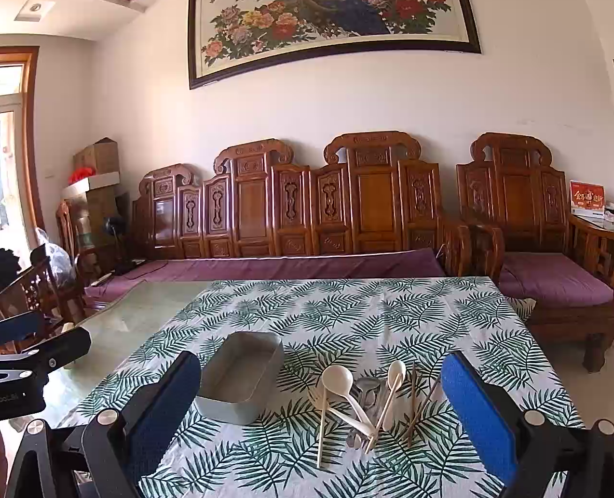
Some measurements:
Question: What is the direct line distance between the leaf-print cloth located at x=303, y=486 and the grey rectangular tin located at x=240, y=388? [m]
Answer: ~0.244 m

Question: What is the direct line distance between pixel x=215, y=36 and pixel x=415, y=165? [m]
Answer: ~1.528 m

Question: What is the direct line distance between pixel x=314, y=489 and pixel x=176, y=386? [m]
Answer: ~0.328 m

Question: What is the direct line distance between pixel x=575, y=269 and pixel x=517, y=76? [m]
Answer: ~1.118 m

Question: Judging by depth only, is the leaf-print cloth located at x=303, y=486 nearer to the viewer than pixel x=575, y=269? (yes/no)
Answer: yes

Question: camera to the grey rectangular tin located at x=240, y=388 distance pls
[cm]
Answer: Roughly 50.4 cm from the viewpoint.

